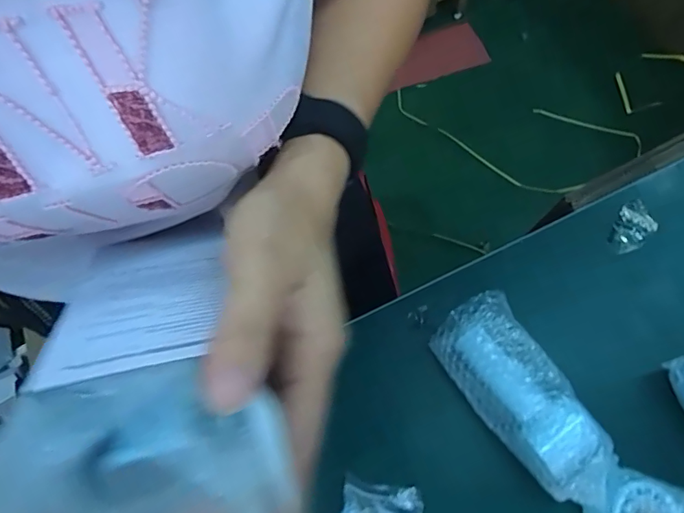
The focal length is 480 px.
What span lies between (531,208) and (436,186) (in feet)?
0.941

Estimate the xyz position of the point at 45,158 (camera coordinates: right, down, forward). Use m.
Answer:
(-0.103, -0.035, 0.180)

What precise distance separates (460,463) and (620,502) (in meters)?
0.149

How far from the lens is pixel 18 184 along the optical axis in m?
0.182

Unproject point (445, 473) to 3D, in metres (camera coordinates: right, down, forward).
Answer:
(0.107, 0.218, 0.481)

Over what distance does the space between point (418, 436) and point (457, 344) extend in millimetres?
110

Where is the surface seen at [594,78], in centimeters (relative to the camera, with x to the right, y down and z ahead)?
(138.9, -97.5, 244.6)

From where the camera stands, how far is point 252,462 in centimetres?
20.7

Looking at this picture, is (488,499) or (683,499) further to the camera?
(488,499)

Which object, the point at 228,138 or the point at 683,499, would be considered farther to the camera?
the point at 683,499

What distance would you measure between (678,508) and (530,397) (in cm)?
13.9

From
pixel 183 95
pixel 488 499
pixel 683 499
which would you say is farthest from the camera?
pixel 488 499

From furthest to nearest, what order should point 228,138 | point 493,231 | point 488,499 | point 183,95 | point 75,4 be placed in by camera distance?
point 493,231 > point 488,499 > point 228,138 > point 183,95 > point 75,4

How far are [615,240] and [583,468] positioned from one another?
0.267 m

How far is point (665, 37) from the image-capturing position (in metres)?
1.462

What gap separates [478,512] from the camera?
1.513ft

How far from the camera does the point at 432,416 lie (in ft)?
1.648

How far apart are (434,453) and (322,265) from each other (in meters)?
0.356

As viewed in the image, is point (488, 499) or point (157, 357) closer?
point (157, 357)

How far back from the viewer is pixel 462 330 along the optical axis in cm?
46.8

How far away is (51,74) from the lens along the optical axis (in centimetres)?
16.8

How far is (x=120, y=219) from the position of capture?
237 millimetres

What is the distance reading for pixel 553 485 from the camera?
40.0cm
